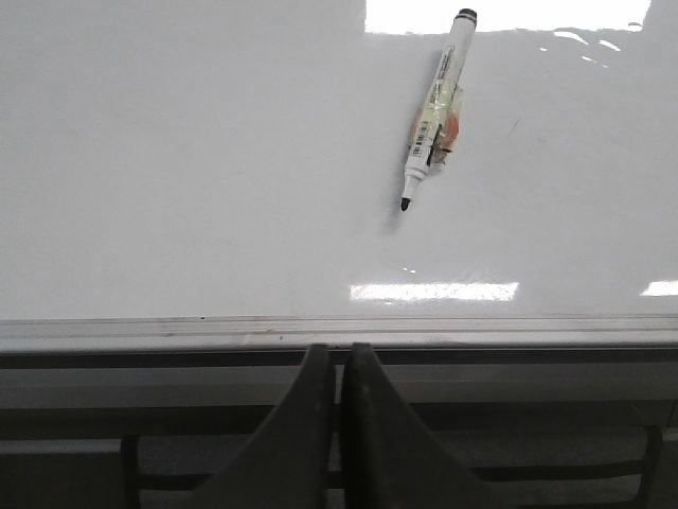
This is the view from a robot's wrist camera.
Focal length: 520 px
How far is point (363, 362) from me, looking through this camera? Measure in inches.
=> 4.0
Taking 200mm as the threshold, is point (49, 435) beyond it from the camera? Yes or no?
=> Yes
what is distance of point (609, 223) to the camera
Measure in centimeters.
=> 34.2
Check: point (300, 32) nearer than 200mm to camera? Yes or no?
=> No
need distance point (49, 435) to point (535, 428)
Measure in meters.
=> 0.351
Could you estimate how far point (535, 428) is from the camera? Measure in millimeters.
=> 395
